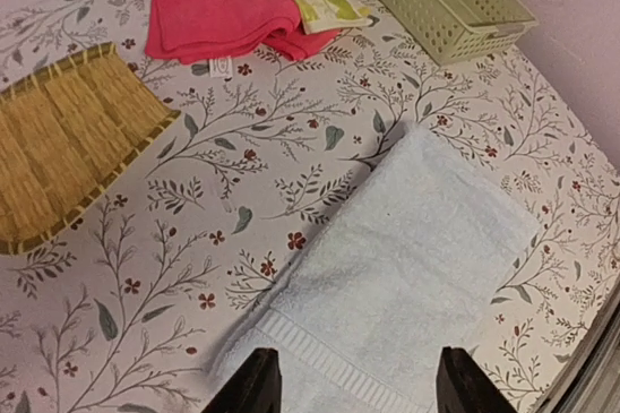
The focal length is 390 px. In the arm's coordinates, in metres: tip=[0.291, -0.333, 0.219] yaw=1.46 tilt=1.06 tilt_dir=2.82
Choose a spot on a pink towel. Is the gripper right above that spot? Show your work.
Pink towel: at (205, 17)
Going straight down, the gripper lands at: (262, 379)
Offset right in the image ≈ -0.121 m
Offset up in the image ≈ 0.354 m
Image right, in the arm's axes = (cos(yaw), sin(yaw)) = (cos(1.46), sin(1.46)) = (0.111, 0.994)
Image up, in the arm's axes = (-sin(yaw), cos(yaw)) = (-0.994, 0.111)
Move = offset right · image right + offset up · image up = -0.121 · (0.111, 0.994) + 0.354 · (-0.994, 0.111) = (-0.365, -0.081) m
New position = tip + move = (0.291, -0.333) + (-0.365, -0.081) = (-0.074, -0.414) m
Length of the move = √((-0.365)² + (-0.081)²) = 0.374 m
Lined up (within 0.02 m)? 0.374 ≥ 0.02, so no
